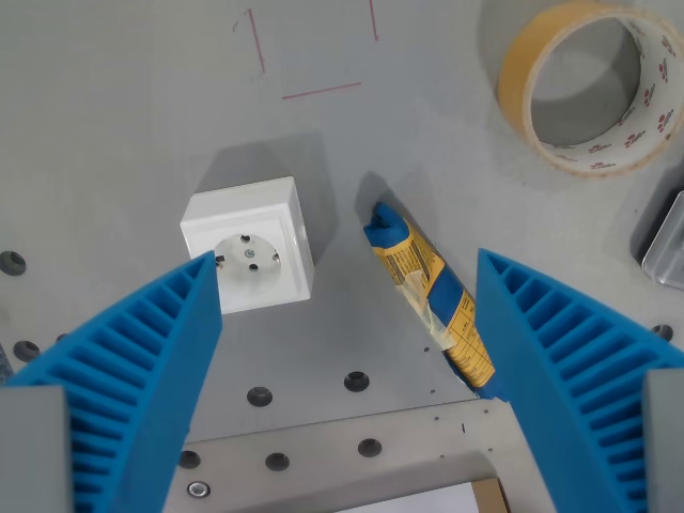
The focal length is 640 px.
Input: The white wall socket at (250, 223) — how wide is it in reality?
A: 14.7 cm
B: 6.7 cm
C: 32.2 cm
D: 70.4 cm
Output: B
